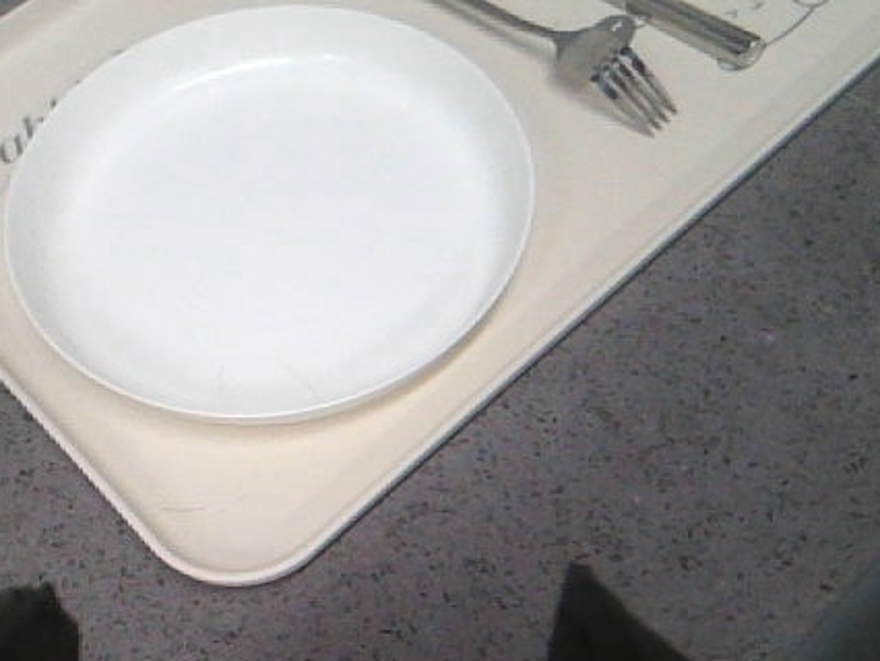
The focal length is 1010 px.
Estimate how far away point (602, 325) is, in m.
0.34
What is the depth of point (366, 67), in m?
0.40
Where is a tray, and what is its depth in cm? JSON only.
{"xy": [236, 502], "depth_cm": 31.6}
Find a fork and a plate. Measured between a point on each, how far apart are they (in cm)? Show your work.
Fork: pixel (593, 54), depth ≈ 37.7 cm
Plate: pixel (269, 213), depth ≈ 36.9 cm
Difference across the image ≈ 13.4 cm
Depth difference = 37.7 − 36.9 = 0.8 cm
Distance = √(difference across the image² + depth difference²) = √(13.4² + 0.8²) = 13.4 cm
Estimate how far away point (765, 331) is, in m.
0.33
